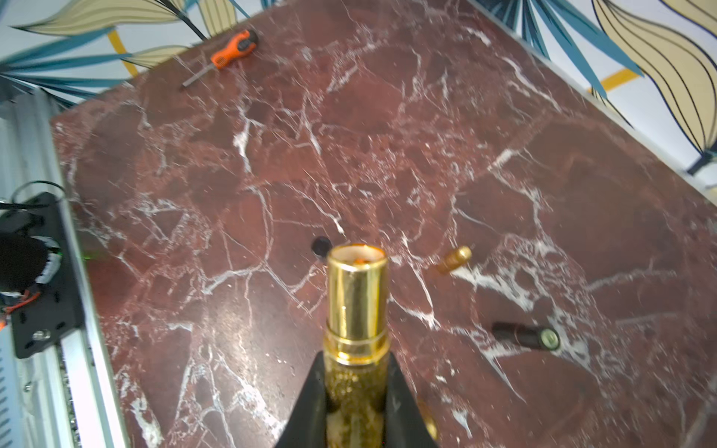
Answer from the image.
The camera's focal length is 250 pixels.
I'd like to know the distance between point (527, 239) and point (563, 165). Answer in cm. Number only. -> 11.8
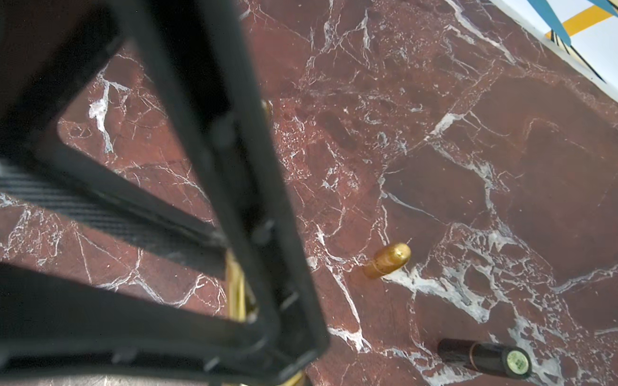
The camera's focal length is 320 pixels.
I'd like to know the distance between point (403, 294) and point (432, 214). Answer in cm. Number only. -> 8.0
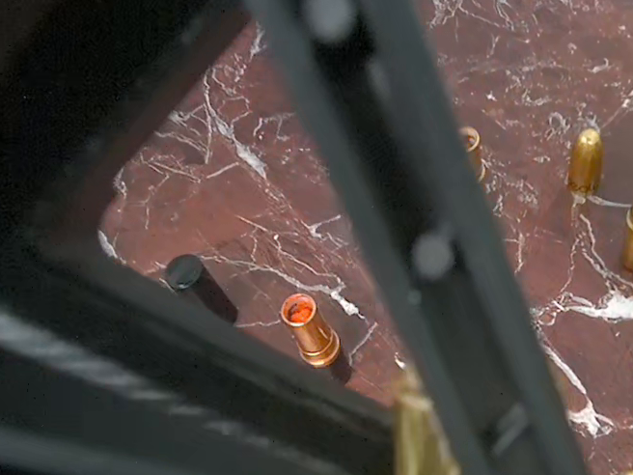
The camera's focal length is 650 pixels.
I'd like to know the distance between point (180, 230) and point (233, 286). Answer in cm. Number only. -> 5.7
